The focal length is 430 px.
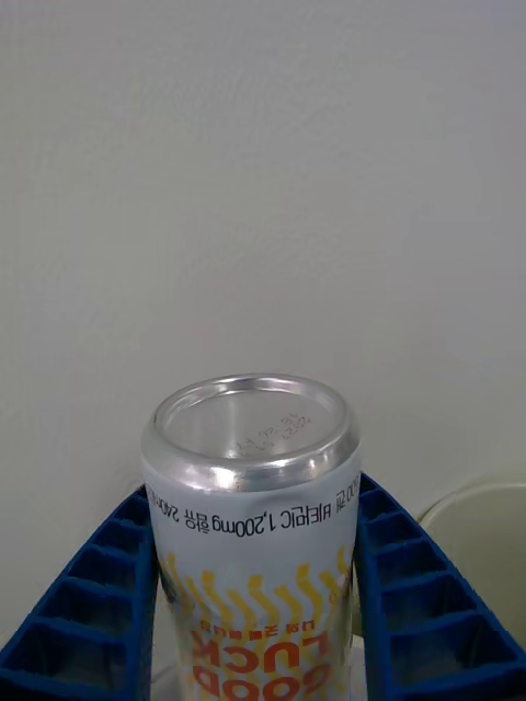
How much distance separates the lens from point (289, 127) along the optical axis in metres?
0.191

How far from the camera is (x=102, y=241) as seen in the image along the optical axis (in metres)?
0.177

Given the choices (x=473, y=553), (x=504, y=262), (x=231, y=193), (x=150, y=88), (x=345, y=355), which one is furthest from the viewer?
(x=473, y=553)

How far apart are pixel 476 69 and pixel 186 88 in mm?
163

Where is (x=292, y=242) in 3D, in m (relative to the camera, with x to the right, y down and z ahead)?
(0.015, -0.053, 0.207)

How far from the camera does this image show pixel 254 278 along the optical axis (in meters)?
0.205

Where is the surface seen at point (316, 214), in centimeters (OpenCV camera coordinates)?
(2.6, -6.7, 20.8)

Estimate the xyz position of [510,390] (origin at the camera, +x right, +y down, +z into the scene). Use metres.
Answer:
(0.186, 0.028, 0.320)

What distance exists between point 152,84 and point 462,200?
0.595 ft

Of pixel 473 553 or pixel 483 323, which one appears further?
pixel 473 553

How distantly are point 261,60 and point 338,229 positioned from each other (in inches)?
3.18

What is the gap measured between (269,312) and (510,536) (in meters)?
0.293

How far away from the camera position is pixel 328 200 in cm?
20.9

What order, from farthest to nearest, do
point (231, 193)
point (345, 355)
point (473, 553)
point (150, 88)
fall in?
point (473, 553) > point (345, 355) > point (231, 193) > point (150, 88)

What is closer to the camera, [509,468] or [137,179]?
[137,179]

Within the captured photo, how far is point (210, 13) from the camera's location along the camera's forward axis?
0.548ft

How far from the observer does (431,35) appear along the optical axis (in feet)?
0.694

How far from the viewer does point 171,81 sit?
0.559 ft

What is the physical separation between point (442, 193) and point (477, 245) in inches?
1.84

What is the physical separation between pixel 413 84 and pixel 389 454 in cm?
21.3

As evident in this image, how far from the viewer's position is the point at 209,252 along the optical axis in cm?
19.5

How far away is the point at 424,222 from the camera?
0.792 ft

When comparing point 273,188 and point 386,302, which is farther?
point 386,302
